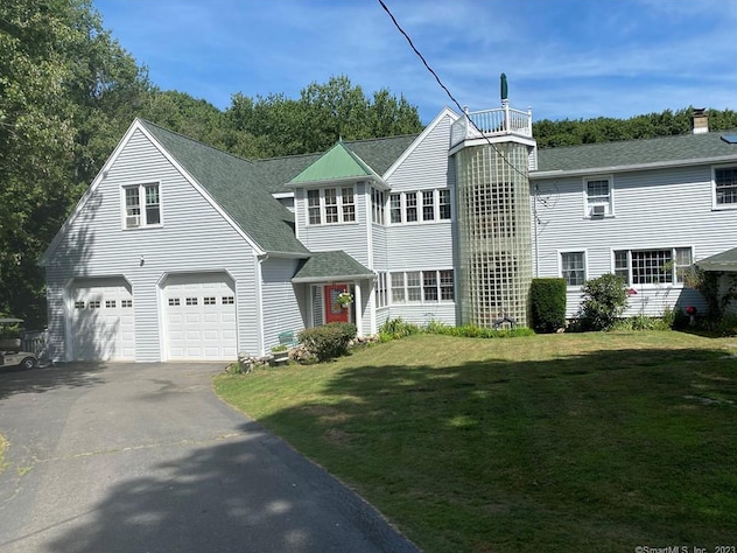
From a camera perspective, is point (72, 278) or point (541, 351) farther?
point (72, 278)

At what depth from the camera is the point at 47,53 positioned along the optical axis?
1485cm

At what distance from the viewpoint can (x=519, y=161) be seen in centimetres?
2057

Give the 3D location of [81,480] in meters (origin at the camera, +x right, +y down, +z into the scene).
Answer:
(-3.79, 2.68, 7.08)

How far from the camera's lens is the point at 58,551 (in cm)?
500

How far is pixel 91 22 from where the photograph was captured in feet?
119

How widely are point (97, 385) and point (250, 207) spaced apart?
8.48 meters

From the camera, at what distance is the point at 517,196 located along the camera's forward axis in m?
20.5

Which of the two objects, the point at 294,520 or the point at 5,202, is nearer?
the point at 294,520

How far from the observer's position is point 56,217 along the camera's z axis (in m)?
29.1

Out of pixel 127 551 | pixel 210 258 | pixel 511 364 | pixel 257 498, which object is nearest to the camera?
pixel 127 551

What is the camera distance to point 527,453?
22.5 feet

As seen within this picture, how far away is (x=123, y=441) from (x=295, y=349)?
908 centimetres

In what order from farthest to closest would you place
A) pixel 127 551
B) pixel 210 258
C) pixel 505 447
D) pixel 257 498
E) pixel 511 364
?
pixel 210 258
pixel 511 364
pixel 505 447
pixel 257 498
pixel 127 551

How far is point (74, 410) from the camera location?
11.7 metres

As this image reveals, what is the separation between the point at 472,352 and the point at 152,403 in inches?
359

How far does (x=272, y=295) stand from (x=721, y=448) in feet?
46.3

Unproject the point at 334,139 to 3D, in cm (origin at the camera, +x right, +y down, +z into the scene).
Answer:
(-268, -1067, 4189)

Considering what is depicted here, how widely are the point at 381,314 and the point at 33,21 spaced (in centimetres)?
1455

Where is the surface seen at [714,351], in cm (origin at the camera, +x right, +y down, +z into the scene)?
(883, 192, 1375)

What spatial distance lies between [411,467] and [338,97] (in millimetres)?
42396

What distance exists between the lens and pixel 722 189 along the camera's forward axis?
19.5 meters

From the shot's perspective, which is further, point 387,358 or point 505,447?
point 387,358
